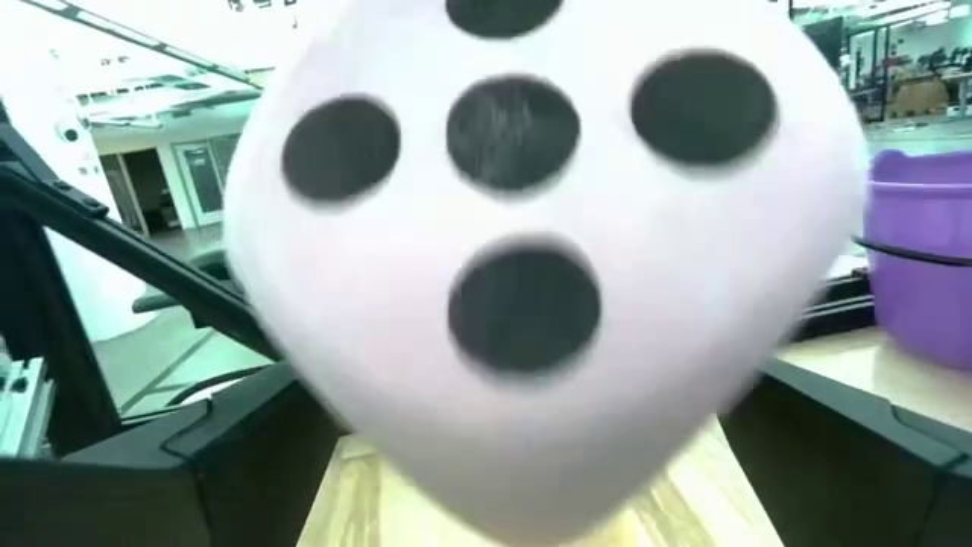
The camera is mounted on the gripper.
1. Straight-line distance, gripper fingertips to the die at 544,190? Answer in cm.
About 5.6 cm from the die at 544,190.
